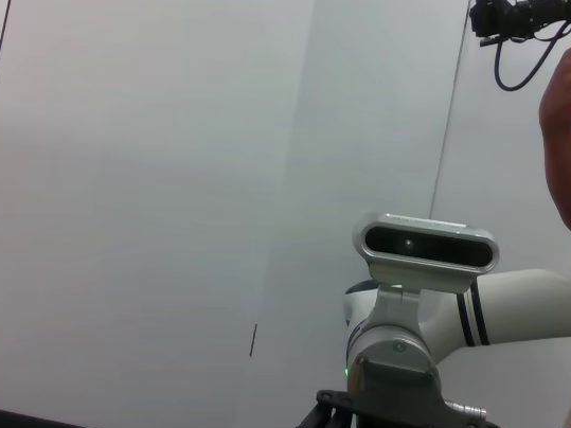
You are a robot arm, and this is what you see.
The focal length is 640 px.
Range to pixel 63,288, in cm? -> 85.3
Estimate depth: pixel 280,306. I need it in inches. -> 35.5
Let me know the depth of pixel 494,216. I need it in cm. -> 96.5
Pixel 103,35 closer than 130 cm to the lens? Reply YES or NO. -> YES
